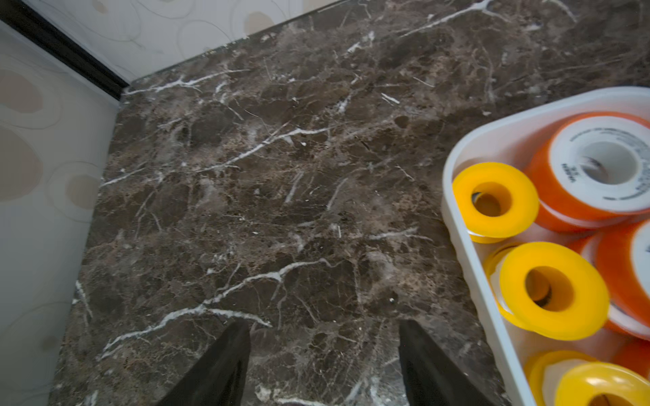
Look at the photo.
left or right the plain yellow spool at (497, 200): right
